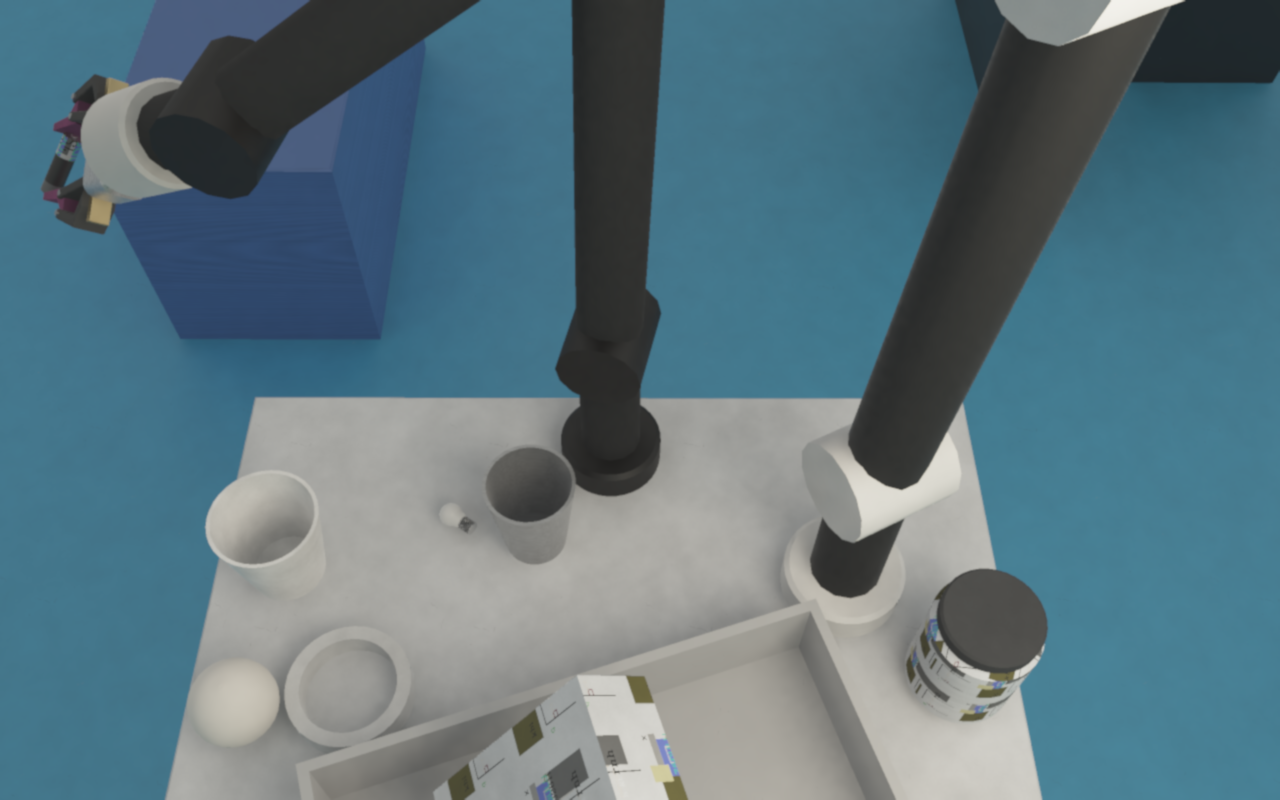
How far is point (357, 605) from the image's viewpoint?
95.5 centimetres

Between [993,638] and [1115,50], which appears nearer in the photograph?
[1115,50]

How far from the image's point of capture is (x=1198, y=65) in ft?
8.32

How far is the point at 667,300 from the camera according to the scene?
7.240 ft

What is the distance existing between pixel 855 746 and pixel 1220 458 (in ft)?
4.78

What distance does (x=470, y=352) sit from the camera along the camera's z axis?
2.13 metres

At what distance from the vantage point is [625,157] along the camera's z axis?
27.63 inches

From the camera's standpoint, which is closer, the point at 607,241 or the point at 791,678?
the point at 607,241

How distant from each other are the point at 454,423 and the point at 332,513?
0.14 metres

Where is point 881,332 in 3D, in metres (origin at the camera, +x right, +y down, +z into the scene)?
(0.459, -0.128, 2.168)

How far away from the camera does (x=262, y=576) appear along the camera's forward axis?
896mm

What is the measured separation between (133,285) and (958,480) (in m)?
1.88

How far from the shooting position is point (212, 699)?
841mm

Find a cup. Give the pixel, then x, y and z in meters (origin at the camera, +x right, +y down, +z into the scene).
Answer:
[530, 498], at (-0.095, 0.085, 0.988)

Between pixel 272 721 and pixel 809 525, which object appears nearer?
pixel 272 721

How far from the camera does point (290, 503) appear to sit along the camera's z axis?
0.95 metres

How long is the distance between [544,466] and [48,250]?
1739 mm

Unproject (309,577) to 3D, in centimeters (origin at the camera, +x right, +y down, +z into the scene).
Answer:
(-27.2, 14.6, 93.9)
